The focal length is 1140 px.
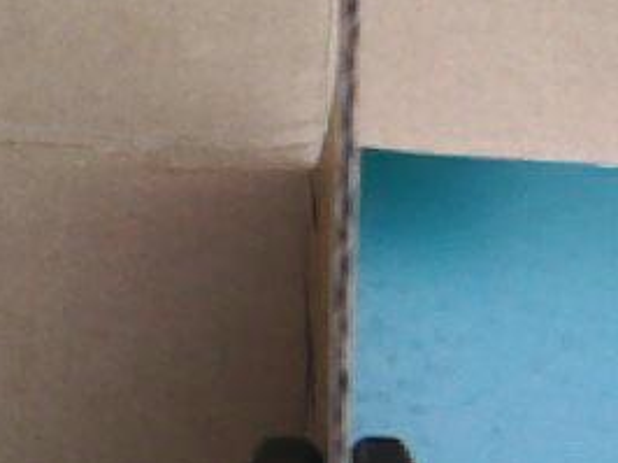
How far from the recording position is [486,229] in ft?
0.877

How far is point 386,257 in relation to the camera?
0.848 ft

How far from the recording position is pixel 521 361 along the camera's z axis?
0.266m

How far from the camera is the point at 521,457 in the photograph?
264mm

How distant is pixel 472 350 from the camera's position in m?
0.263

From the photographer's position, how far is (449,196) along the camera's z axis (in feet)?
0.869

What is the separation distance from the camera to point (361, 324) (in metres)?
0.255

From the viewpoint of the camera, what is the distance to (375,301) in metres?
0.257
